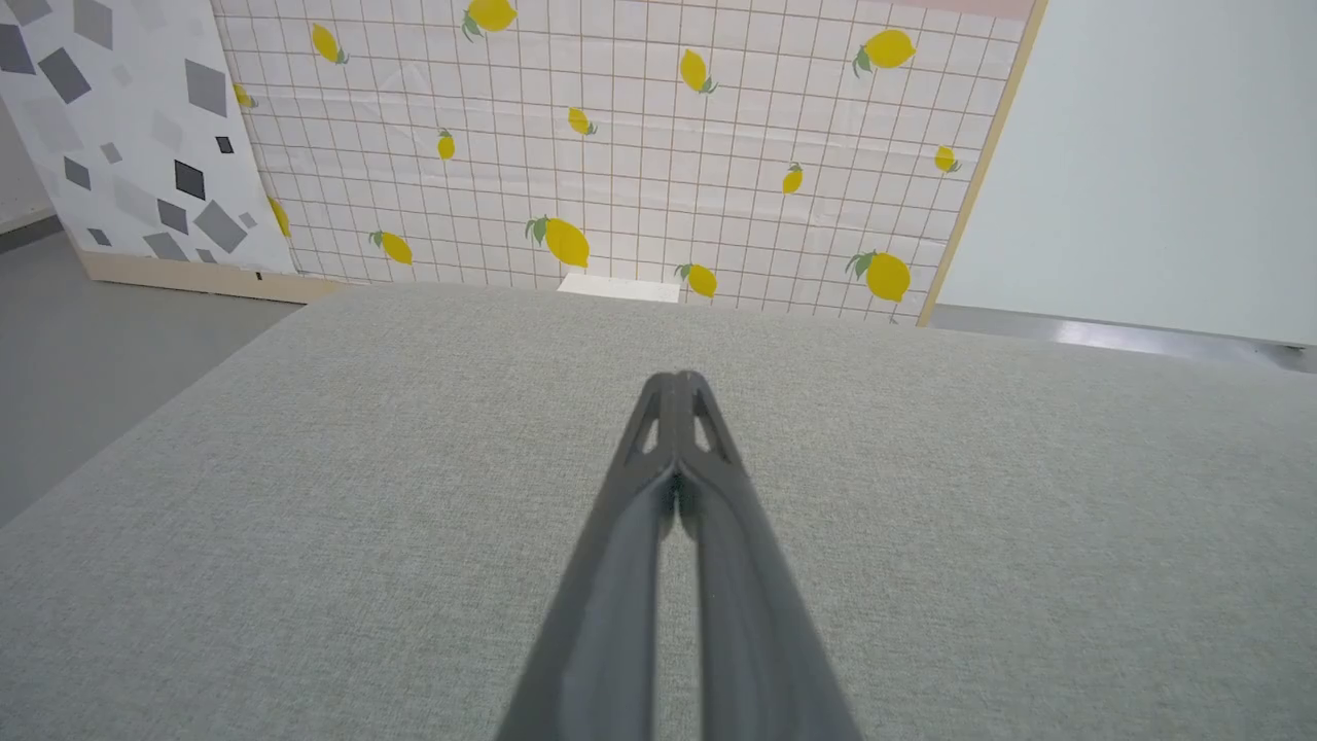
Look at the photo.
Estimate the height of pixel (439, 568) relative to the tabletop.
0.0 inches
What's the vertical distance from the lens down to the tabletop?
7.8 inches
